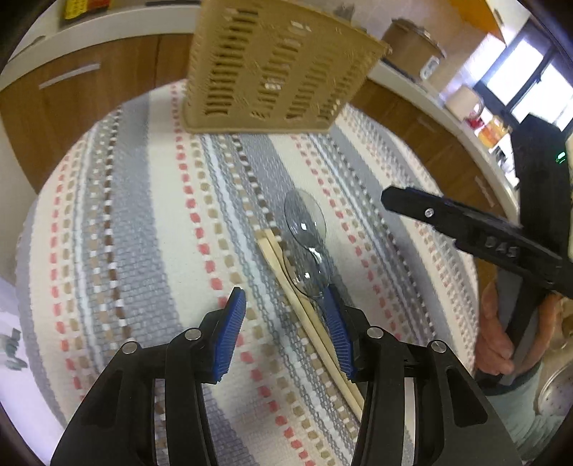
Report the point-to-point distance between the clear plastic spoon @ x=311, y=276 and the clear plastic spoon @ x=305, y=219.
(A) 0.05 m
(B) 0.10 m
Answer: A
